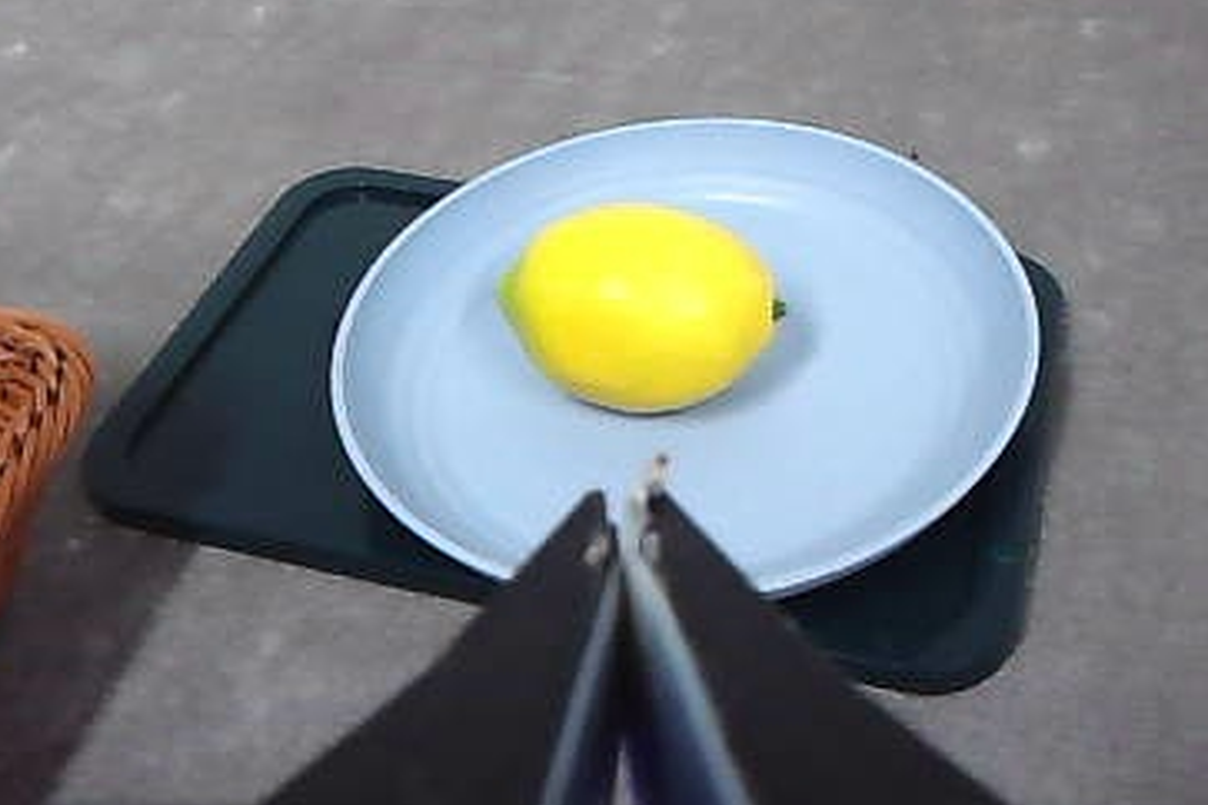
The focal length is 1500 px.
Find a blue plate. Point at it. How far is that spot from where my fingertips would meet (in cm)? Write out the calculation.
Where the fingertips would meet: pixel (637, 601), depth ≈ 12.3 cm
Blue plate: pixel (883, 397), depth ≈ 42.3 cm
Forward = object depth - fingertip depth = 42.3 - 12.3 = 30.0 cm
Right of the fingertips ≈ 7.2 cm
Down from the fingertips ≈ 1.4 cm
Total distance = sqrt(forward^2 + right^2 + down^2) = sqrt(30.0^2 + 7.2^2 + 1.4^2) = 30.9 cm
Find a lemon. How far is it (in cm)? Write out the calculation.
Position in the image: (640, 304)
Edge pixels: (559, 221), (726, 388)
Size in the image = sqrt((726 - 559)^2 + (388 - 221)^2) = 236 px
Physical size ≈ 6.5 cm
Depth = focal length * physical size / size in the image = 1500 * 6.5 / 236 = 41.3 cm
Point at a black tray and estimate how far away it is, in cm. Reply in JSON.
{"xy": [217, 447], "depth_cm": 43.9}
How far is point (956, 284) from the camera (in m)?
0.443
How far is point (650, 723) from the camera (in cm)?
10.9
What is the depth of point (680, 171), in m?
0.497
